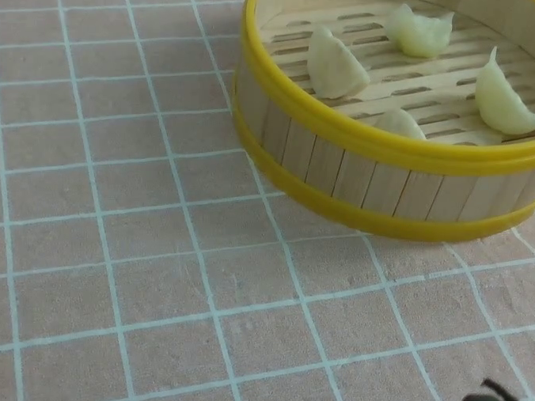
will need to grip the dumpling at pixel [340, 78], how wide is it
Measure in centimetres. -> 2.9 cm
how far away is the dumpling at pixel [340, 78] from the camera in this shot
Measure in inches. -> 16.8 in
